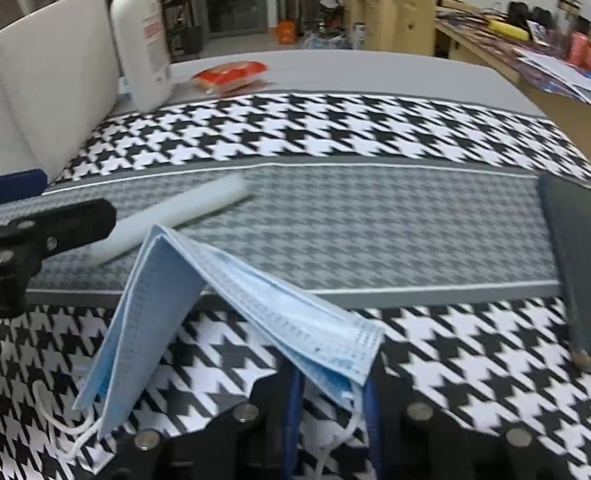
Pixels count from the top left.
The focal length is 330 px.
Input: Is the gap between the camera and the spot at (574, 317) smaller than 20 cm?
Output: Yes
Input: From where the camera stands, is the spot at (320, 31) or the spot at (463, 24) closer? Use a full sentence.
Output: Weighing the spot at (320, 31) against the spot at (463, 24) for camera distance, the nearer is the spot at (463, 24).
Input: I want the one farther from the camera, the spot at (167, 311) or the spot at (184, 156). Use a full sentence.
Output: Between the spot at (167, 311) and the spot at (184, 156), the greater distance from the camera belongs to the spot at (184, 156).
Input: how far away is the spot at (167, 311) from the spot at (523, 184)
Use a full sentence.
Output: The vector from the spot at (523, 184) to the spot at (167, 311) has a length of 25.7 cm.
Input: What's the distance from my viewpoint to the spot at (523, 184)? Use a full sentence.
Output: The camera's distance to the spot at (523, 184) comes out to 21.1 cm.
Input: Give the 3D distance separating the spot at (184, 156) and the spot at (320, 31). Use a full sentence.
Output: Measured point to point, the spot at (184, 156) and the spot at (320, 31) are 241.9 cm apart.
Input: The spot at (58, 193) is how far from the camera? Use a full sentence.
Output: From the look of it, the spot at (58, 193) is 23.8 cm from the camera.
